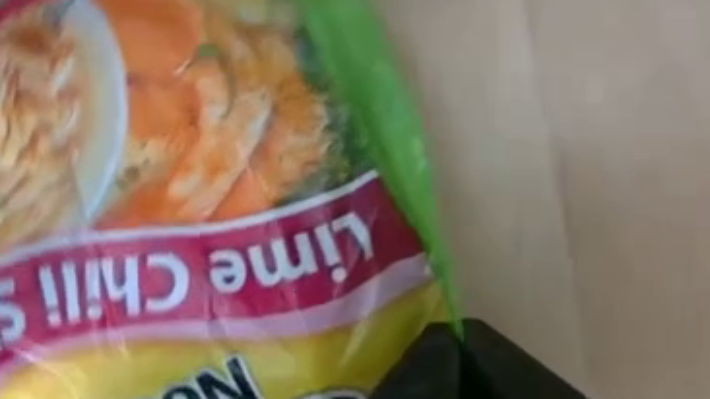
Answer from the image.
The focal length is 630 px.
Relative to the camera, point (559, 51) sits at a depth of 0.11 m.
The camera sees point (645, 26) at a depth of 0.11 m.
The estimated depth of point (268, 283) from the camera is 0.10 m.
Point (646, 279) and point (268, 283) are 0.07 m apart.
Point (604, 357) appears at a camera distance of 0.11 m.
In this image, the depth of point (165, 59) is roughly 0.11 m.
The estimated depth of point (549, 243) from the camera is 0.11 m.
